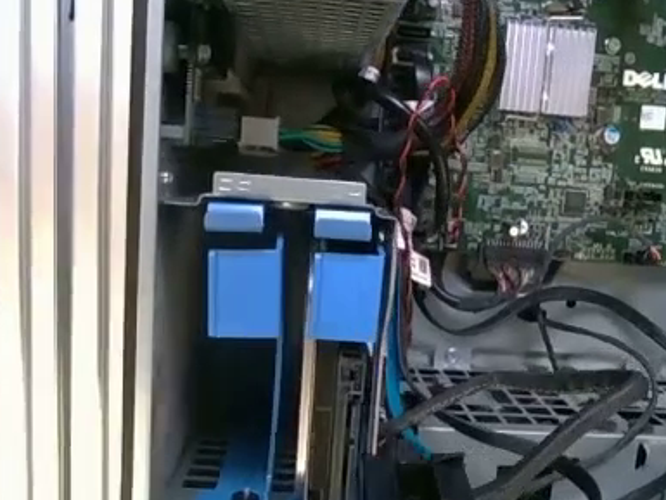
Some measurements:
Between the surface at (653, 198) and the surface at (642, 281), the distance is 4.8 cm.
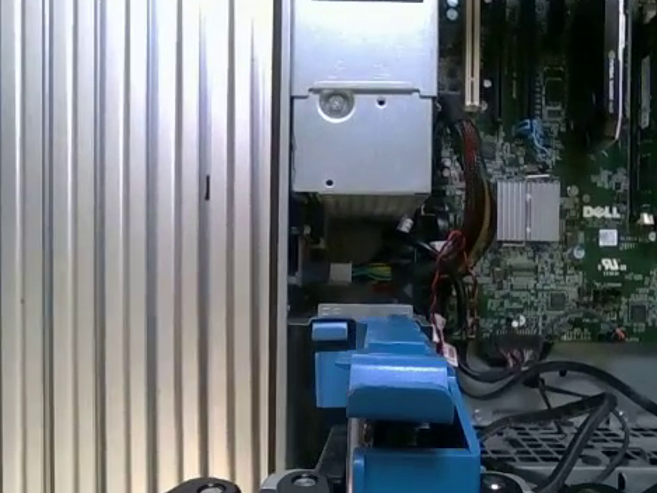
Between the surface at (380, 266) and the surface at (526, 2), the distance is 22.1 cm.
